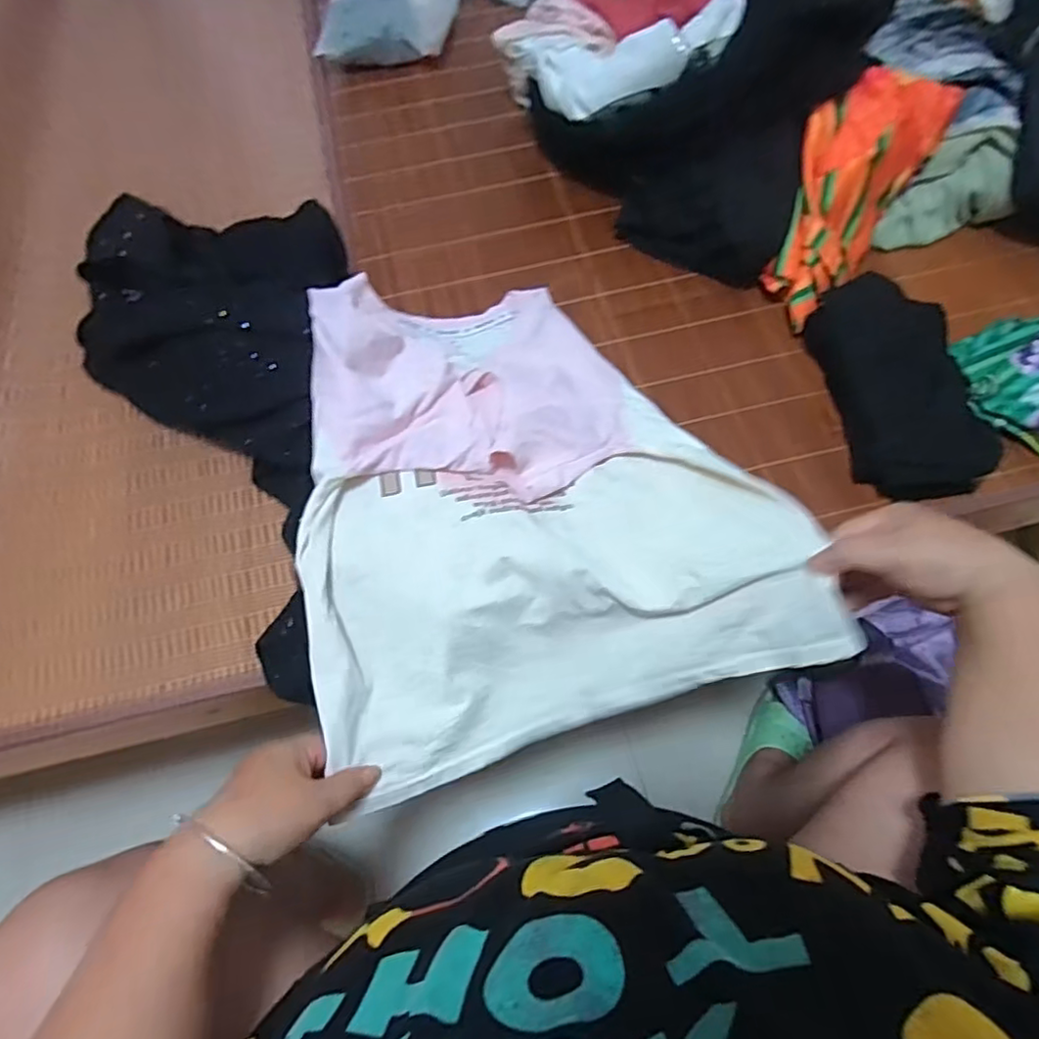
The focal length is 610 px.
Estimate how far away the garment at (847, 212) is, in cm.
57.6
